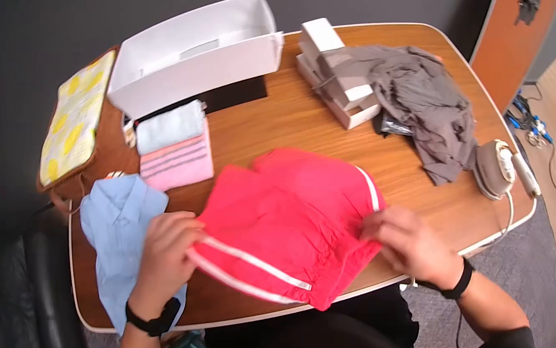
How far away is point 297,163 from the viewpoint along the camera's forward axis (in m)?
0.499

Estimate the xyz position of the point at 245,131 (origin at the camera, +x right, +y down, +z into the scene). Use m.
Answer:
(-0.076, -0.098, 0.585)

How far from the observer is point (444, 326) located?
0.877 m

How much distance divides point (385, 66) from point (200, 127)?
44.0 centimetres

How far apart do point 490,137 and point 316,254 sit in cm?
62.4

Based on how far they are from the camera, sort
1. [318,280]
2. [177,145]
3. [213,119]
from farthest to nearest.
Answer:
1. [213,119]
2. [177,145]
3. [318,280]

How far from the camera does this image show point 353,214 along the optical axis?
0.409m

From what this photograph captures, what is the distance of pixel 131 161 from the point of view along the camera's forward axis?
1.794ft

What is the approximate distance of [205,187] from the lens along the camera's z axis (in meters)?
0.537

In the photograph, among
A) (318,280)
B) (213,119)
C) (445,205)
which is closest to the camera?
(318,280)

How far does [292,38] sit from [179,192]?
522mm

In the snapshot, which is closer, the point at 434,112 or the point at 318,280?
the point at 318,280

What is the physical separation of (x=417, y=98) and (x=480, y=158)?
0.206m

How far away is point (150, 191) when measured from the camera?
504 millimetres

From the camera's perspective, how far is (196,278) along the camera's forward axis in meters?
0.488

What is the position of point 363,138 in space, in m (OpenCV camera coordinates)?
(0.188, -0.080, 0.543)

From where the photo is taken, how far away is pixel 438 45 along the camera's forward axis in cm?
64.3

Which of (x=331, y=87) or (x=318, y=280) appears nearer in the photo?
(x=318, y=280)

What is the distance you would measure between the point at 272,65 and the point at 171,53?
315mm

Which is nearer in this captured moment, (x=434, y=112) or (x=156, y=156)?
(x=434, y=112)

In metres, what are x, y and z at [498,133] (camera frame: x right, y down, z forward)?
(0.627, -0.131, 0.533)

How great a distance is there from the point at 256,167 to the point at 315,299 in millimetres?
278

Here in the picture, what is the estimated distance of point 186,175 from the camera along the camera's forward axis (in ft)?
1.782
